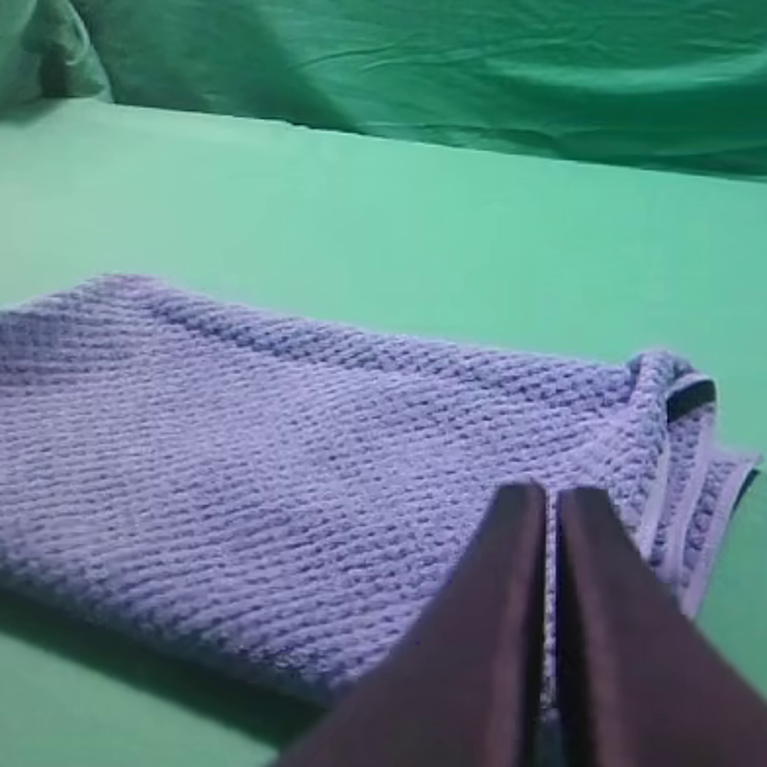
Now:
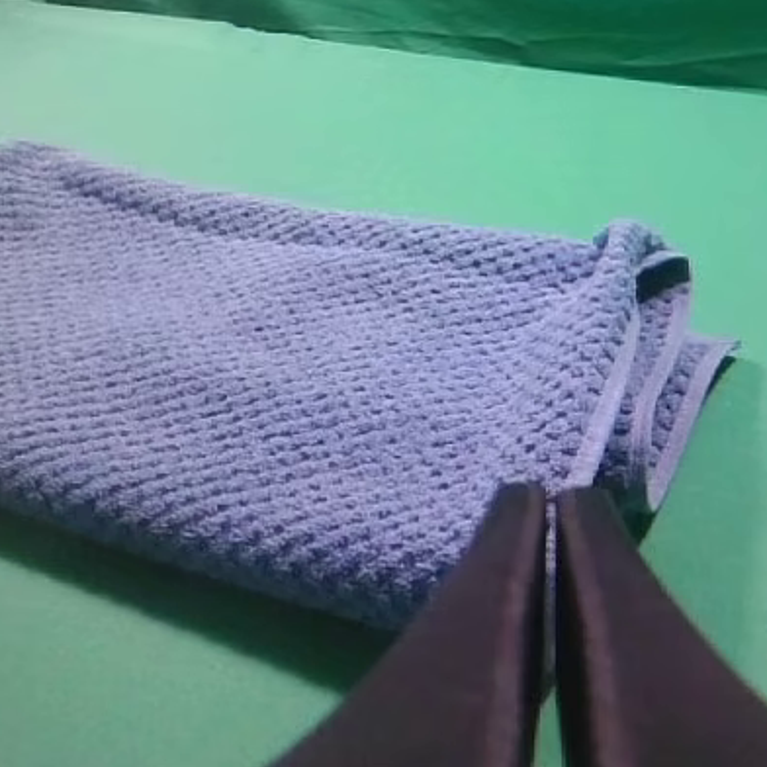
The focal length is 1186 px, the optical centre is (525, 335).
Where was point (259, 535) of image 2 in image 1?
[343, 666]
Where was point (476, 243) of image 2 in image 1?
[522, 369]
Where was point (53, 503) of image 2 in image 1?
[163, 633]
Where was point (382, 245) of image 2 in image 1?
[438, 372]
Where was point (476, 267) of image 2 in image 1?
[522, 392]
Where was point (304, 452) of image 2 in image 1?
[378, 584]
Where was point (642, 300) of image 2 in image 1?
[673, 420]
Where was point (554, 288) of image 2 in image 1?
[593, 413]
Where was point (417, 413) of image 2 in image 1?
hidden
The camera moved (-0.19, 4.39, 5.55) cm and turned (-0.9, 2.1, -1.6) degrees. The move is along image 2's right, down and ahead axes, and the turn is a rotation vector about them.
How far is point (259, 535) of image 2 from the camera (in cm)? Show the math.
Same point in image 1: (343, 666)
Lens distortion: small
With the camera's turn undone = (343, 666) rotated by (0.9, -2.1, 1.6) degrees = (290, 642)
Disparity in y = 642 − 535 = 107 px
Pixels from centre = 642 − 335 = 307 px
Depth = (focal length × move down − pixels from centre × move ahead) / disparity = (1186 × 4.39 − 307 × 5.55) / 107 = (5206.54 − 1703.85) / 107 = 3502.69 / 107 = 32.7 cm
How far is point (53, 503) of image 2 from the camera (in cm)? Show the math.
Same point in image 1: (163, 633)
Lens distortion: small
With the camera's turn undone = (163, 633) rotated by (0.9, -2.1, 1.6) degrees = (108, 606)
Disparity in y = 606 − 503 = 103 px
Pixels from centre = 606 − 335 = 271 px
Depth = (focal length × move down − pixels from centre × move ahead) / disparity = (1186 × 4.39 − 271 × 5.55) / 103 = (5206.54 − 1504.05) / 103 = 3702.49 / 103 = 35.9 cm
